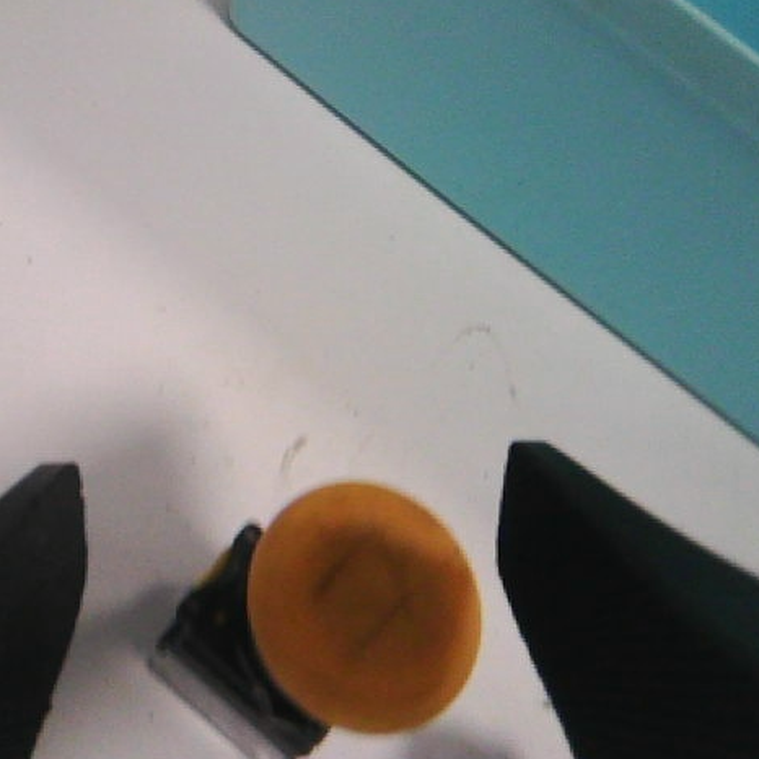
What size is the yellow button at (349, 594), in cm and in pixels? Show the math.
Physical size ~ 3.7 cm
Endpoints: (275, 519), (453, 698)
Size in pixels = sqrt((453 - 275)**2 + (698 - 519)**2) = 252 px
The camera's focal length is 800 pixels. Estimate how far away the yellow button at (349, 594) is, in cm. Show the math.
Distance = focal length * physical size / size in pixels = 800 * 3.7 / 252 = 11.7 cm
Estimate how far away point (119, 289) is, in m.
0.226
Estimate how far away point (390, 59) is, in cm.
25.2
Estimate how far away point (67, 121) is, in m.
0.249
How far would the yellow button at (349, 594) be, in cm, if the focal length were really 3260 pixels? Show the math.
Distance = focal length * physical size / size in pixels = 3260 * 3.7 / 252 = 47.9 cm
